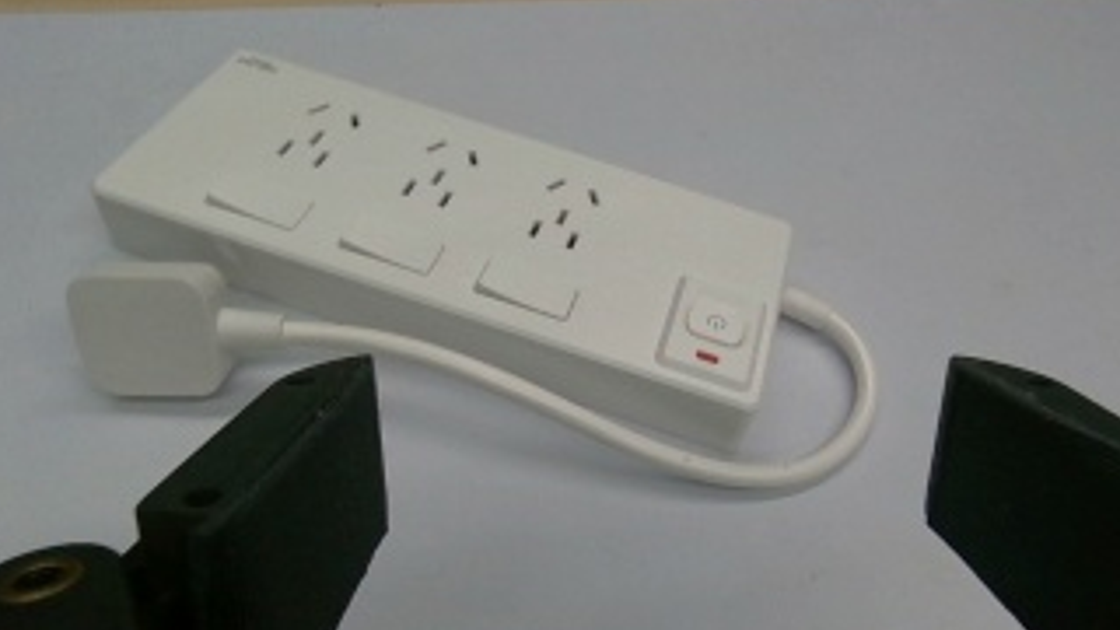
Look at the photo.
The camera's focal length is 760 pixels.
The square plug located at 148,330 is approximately 0.035 m in width.
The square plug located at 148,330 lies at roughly 0.201 m from the camera.
